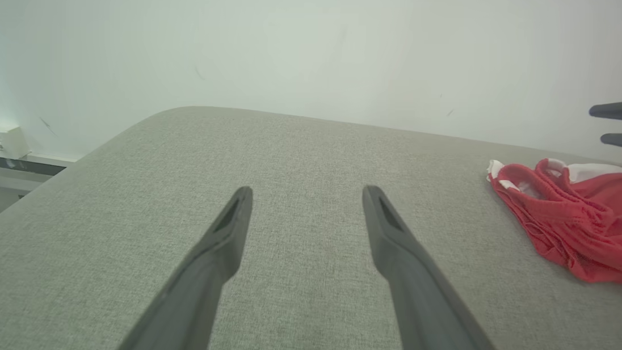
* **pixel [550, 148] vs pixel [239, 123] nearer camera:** pixel [239, 123]
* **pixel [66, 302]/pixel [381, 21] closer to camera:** pixel [66, 302]
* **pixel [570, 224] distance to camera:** 22.1 cm
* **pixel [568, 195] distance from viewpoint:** 25.5 cm
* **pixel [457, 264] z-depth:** 22.8 cm
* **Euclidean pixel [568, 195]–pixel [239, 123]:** 41.1 cm
